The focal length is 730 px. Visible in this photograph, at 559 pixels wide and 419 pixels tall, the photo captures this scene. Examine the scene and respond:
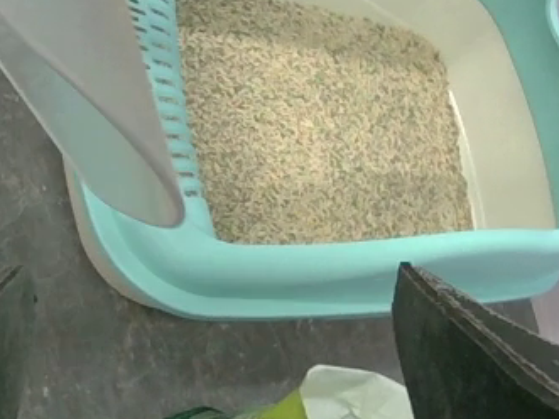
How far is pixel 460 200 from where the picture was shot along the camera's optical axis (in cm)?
75.3

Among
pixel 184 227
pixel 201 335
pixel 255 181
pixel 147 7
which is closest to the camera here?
pixel 184 227

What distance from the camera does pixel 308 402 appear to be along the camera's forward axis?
1.087ft

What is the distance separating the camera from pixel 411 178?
723mm

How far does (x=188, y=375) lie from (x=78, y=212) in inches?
6.04

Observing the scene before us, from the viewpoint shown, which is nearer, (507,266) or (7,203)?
(7,203)

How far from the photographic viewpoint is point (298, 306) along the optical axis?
0.48 metres

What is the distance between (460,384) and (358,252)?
0.37m

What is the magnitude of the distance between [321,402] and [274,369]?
0.24m

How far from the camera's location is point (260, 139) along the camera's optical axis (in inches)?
24.96

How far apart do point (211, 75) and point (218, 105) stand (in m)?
0.03

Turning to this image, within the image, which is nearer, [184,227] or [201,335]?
[184,227]

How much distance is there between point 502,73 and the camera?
2.446 feet

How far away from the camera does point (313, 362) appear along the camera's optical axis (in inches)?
23.51

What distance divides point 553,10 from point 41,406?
21.40 inches

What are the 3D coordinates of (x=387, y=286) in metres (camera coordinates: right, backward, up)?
(0.073, -0.509, -0.053)

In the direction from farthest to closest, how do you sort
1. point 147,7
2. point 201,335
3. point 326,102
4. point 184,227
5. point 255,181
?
1. point 326,102
2. point 255,181
3. point 201,335
4. point 147,7
5. point 184,227

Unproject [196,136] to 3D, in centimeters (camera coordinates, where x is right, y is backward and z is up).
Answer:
(-6.9, -59.7, 6.1)

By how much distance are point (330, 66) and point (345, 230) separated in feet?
0.55

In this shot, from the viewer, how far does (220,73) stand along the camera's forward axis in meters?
0.63

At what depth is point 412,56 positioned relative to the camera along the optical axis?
78.1 centimetres

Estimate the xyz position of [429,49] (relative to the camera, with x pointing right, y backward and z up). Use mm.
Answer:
(159, -792, 171)

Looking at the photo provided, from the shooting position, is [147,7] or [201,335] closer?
[147,7]
